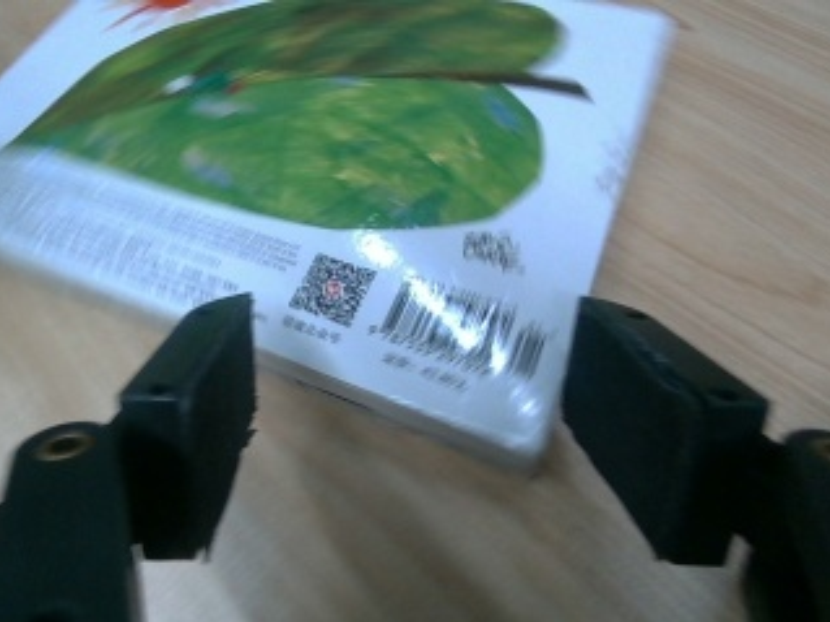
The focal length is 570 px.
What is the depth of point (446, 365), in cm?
11.5
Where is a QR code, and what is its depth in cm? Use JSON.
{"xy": [331, 292], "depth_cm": 12.4}
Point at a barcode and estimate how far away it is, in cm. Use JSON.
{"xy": [446, 321], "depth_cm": 11.8}
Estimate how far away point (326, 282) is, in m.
0.125
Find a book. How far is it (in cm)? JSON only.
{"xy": [347, 157], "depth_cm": 14.0}
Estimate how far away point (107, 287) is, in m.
0.134
